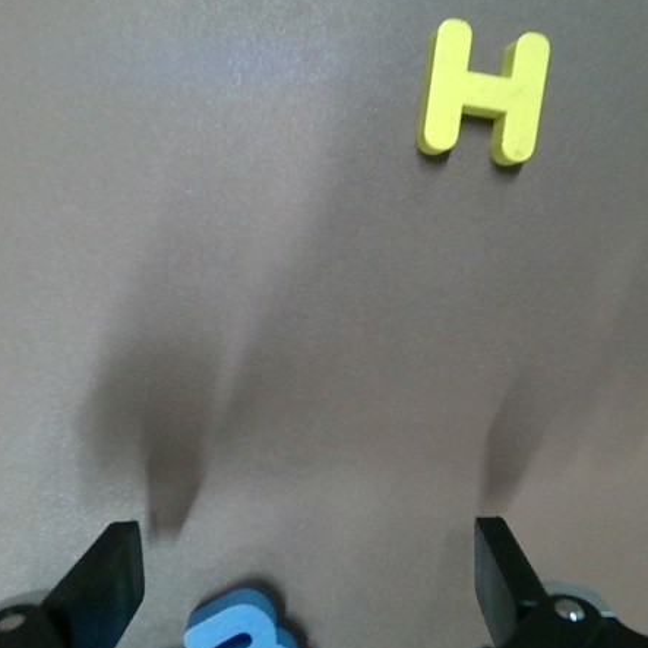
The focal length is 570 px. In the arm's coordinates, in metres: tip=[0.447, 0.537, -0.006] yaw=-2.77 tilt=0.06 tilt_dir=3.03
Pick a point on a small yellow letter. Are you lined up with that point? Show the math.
Small yellow letter: pixel (508, 98)
Going straight down, the gripper lands at: (309, 527)
Error right in the image ≈ 0.052 m
Error up in the image ≈ 0.117 m
Image right, in the arm's axes = (cos(yaw), sin(yaw)) = (cos(-2.77), sin(-2.77)) = (-0.932, -0.363)
Image up, in the arm's axes = (-sin(yaw), cos(yaw)) = (0.363, -0.932)
Move = error right × image right + error up × image up = 0.052 × (-0.932, -0.363) + 0.117 × (0.363, -0.932) = (-0.006, -0.128) m
New position = tip + move = (0.447, 0.537) + (-0.006, -0.128) = (0.441, 0.409) m
Length of the move = √((-0.006)² + (-0.128)²) = 0.128 m
Lined up (within 0.02 m)? 0.128 ≥ 0.02, so no
